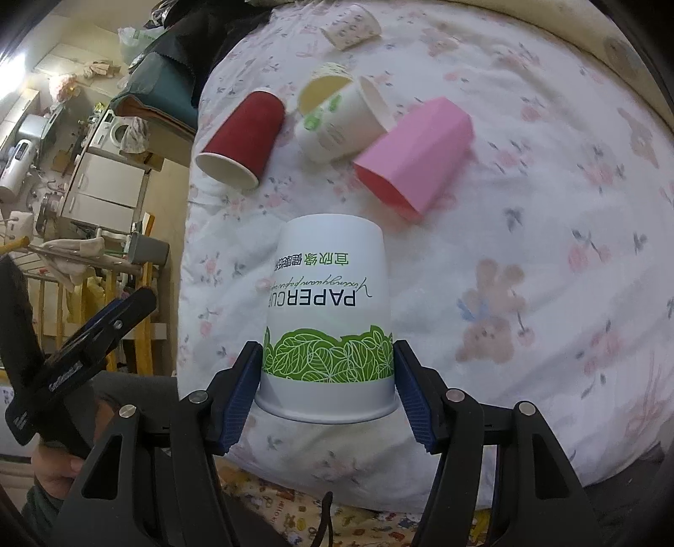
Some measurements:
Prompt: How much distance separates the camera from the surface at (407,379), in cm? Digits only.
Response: 8.9

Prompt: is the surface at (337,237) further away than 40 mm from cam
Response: Yes

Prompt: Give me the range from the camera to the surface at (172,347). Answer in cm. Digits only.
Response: 126.8

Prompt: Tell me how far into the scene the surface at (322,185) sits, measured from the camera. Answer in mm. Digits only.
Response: 254

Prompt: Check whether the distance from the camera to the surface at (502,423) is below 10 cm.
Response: Yes

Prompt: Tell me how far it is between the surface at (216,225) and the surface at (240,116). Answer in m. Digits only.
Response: 0.151

